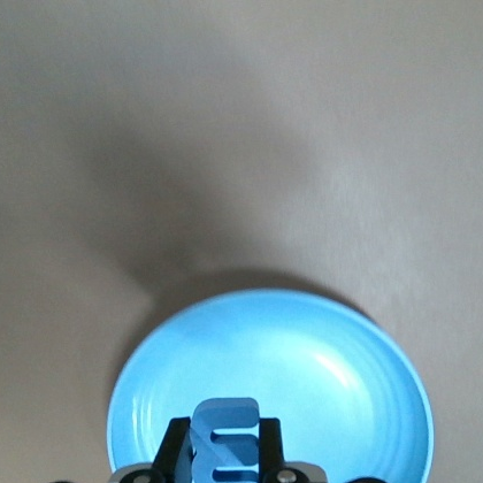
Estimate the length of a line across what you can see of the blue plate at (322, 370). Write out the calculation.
Actual span ~ 17.7 cm
Opposite edges: (122, 372), (428, 401)
Span in the image = sqrt((428 - 122)**2 + (401 - 372)**2) = 307 px
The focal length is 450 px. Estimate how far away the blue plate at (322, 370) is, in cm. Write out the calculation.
Distance from the camera = focal length * actual span / span in the image = 450 * 17.7 / 307 = 25.9 cm
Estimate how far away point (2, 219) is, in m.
0.267
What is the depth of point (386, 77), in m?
0.243
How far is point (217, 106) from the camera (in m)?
0.249
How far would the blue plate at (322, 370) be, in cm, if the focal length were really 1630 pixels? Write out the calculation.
Distance from the camera = focal length * actual span / span in the image = 1630 * 17.7 / 307 = 94.0 cm
